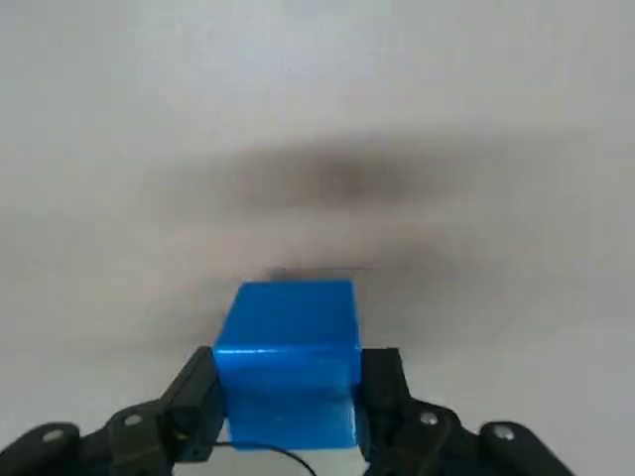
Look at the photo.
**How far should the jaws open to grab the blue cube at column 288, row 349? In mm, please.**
Around 46 mm across.

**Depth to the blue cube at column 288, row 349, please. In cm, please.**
Depth: 12.1 cm.

